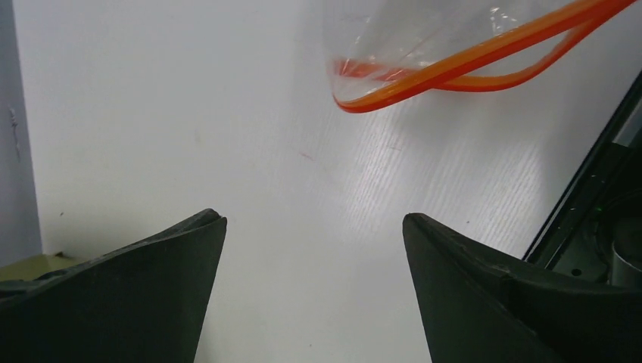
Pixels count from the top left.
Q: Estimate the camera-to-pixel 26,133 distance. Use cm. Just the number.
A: 53.2
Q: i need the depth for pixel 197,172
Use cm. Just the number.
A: 39.9
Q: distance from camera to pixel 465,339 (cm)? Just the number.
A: 8.8
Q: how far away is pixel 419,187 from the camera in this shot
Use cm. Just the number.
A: 29.4
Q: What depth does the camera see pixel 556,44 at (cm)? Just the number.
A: 22.6
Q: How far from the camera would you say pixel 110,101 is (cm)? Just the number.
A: 42.9
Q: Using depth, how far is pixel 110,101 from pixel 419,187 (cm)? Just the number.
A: 40.5
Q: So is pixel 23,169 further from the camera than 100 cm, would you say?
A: no
